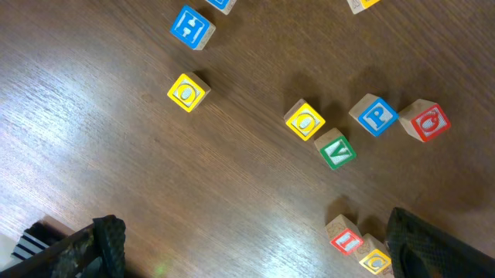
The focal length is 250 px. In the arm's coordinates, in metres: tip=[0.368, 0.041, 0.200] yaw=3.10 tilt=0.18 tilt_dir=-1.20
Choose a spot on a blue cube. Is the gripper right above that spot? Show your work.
Blue cube: at (193, 29)
Going straight down, the gripper lands at: (260, 117)
Error right in the image ≈ -0.066 m
Error up in the image ≈ 0.091 m
Image right, in the arm's axes = (cos(yaw), sin(yaw)) = (cos(3.10), sin(3.10)) = (-0.999, 0.042)
Image up, in the arm's axes = (-sin(yaw), cos(yaw)) = (-0.042, -0.999)
Move = error right * image right + error up * image up = -0.066 * (-0.999, 0.042) + 0.091 * (-0.042, -0.999) = (0.062, -0.094) m
New position = tip + move = (0.368, 0.041) + (0.062, -0.094) = (0.430, -0.053) m
Length of the move = sqrt(0.062^2 + (-0.094)^2) = 0.113 m
Lined up (within 0.02 m)? 0.113 >= 0.02, so no
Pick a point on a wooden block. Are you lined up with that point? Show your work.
Wooden block: at (305, 120)
Going straight down, the gripper lands at: (260, 117)
Error right in the image ≈ 0.047 m
Error up in the image ≈ 0.004 m
Image right, in the arm's axes = (cos(yaw), sin(yaw)) = (cos(3.10), sin(3.10)) = (-0.999, 0.042)
Image up, in the arm's axes = (-sin(yaw), cos(yaw)) = (-0.042, -0.999)
Move = error right * image right + error up * image up = 0.047 * (-0.999, 0.042) + 0.004 * (-0.042, -0.999) = (-0.047, -0.002) m
New position = tip + move = (0.368, 0.041) + (-0.047, -0.002) = (0.321, 0.039) m
Length of the move = sqrt((-0.047)^2 + (-0.002)^2) = 0.047 m
Lined up (within 0.02 m)? 0.047 >= 0.02, so no
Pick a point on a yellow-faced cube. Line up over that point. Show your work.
Yellow-faced cube: at (189, 89)
Going straight down, the gripper lands at: (260, 117)
Error right in the image ≈ -0.073 m
Error up in the image ≈ 0.034 m
Image right, in the arm's axes = (cos(yaw), sin(yaw)) = (cos(3.10), sin(3.10)) = (-0.999, 0.042)
Image up, in the arm's axes = (-sin(yaw), cos(yaw)) = (-0.042, -0.999)
Move = error right * image right + error up * image up = -0.073 * (-0.999, 0.042) + 0.034 * (-0.042, -0.999) = (0.071, -0.037) m
New position = tip + move = (0.368, 0.041) + (0.071, -0.037) = (0.439, 0.004) m
Length of the move = sqrt(0.071^2 + (-0.037)^2) = 0.080 m
Already lined up (within 0.02 m)? 0.080 >= 0.02, so no
